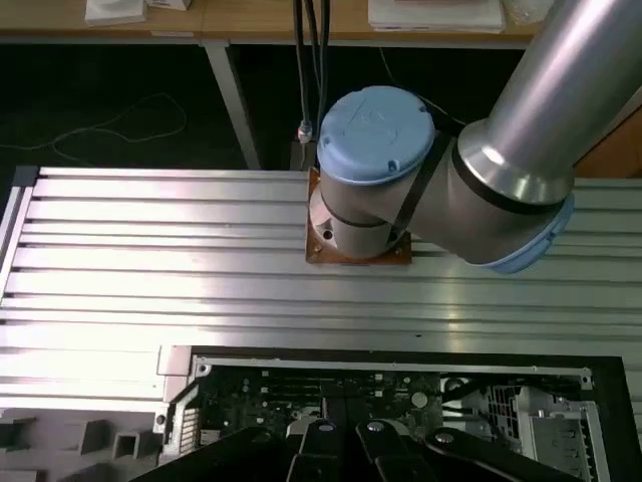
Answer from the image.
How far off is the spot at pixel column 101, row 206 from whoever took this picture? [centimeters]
Around 64.1cm.
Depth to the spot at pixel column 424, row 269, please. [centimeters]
The spot at pixel column 424, row 269 sits about 59.0cm away.
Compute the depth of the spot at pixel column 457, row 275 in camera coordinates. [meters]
About 0.582m from the camera.
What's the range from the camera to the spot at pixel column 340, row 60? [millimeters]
That's 1636mm.
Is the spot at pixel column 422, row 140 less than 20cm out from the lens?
no
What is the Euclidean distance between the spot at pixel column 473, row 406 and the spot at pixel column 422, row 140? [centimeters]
Roughly 35.7cm in a straight line.
